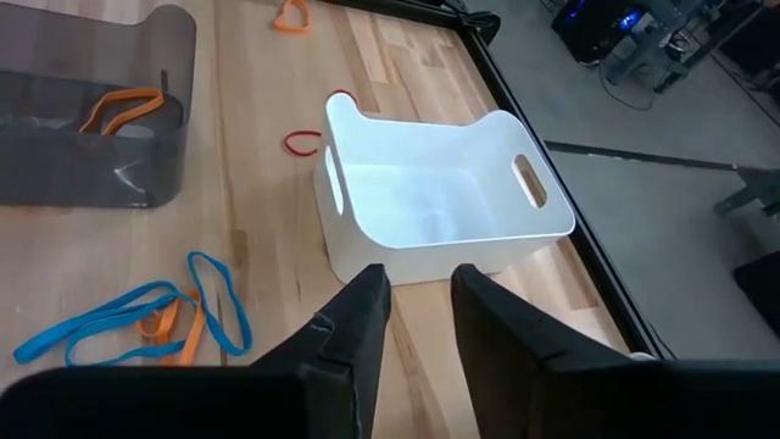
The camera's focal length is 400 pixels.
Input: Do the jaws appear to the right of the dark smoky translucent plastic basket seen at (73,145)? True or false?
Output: true
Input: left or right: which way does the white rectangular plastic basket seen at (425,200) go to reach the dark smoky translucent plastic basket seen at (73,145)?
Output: left
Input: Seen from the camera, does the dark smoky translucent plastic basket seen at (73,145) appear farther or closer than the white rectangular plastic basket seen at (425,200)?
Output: closer
